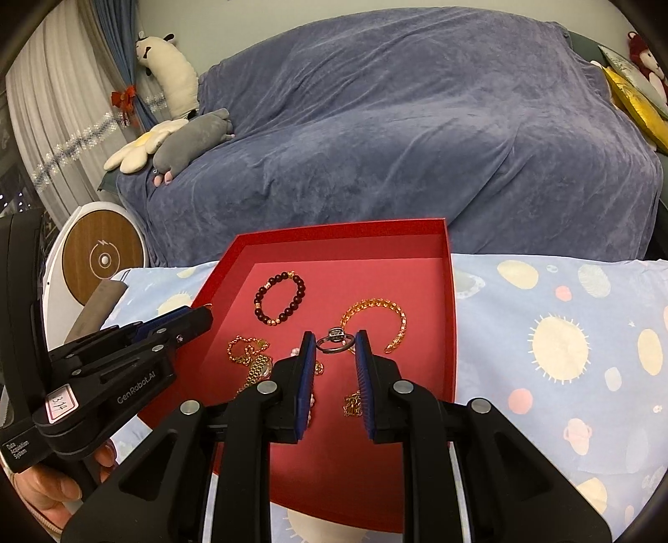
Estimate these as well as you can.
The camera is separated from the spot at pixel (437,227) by 8.8 in.
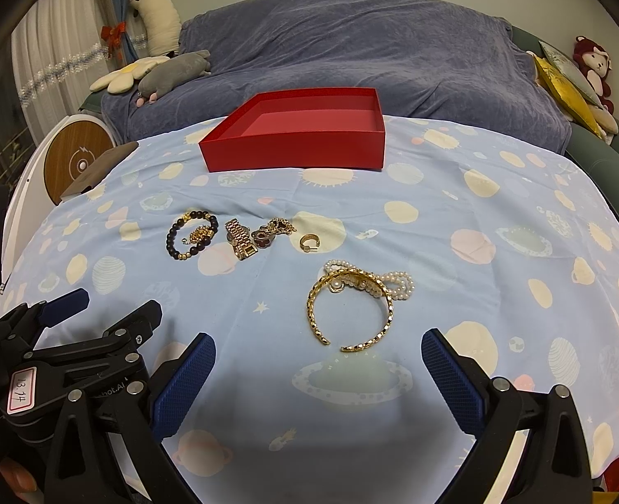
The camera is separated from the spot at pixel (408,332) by 6.2 in.
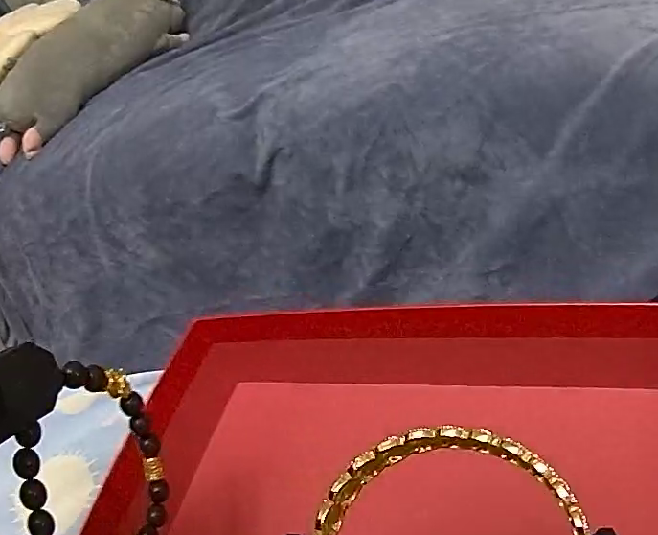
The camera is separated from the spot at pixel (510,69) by 22.8 in.
